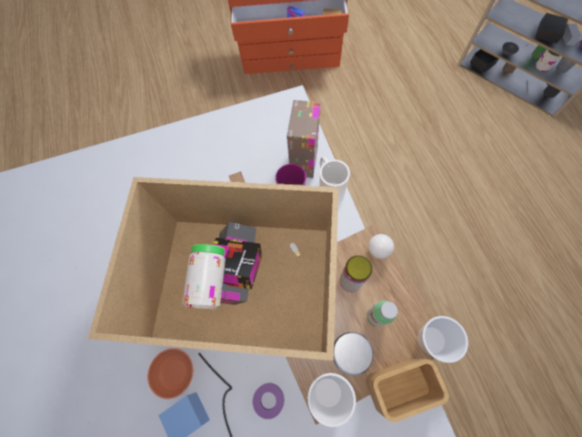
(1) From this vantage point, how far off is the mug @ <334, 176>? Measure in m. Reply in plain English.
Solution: The camera is 0.845 meters from the mug @ <334, 176>.
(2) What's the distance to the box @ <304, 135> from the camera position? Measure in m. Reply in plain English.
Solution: Approximately 0.727 meters.
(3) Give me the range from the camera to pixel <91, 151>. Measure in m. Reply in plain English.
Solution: Estimated at 0.951 meters.
